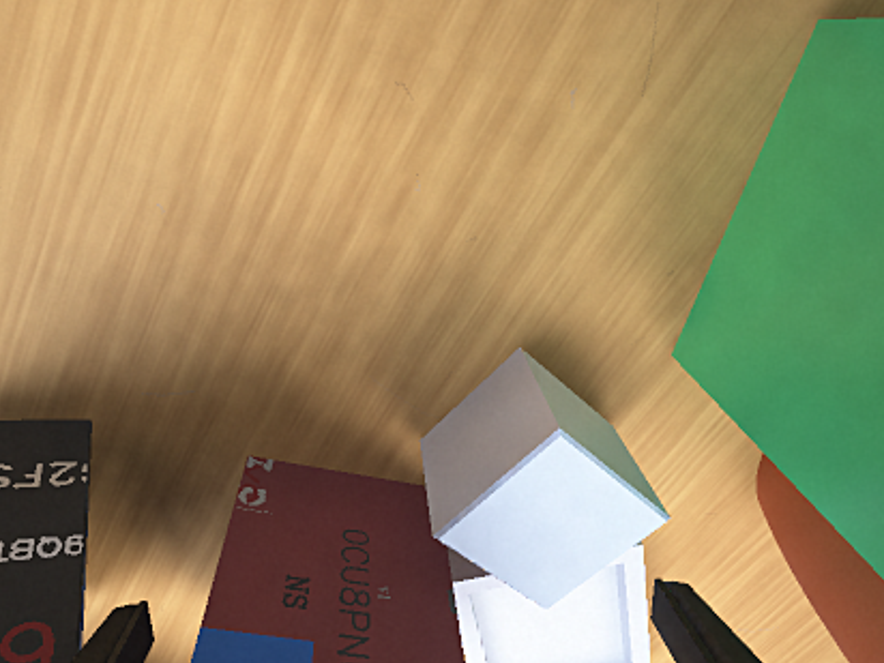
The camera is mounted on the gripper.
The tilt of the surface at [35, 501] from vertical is 0°.
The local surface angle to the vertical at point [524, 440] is 1°.
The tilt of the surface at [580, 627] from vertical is 90°.
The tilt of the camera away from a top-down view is 27°.
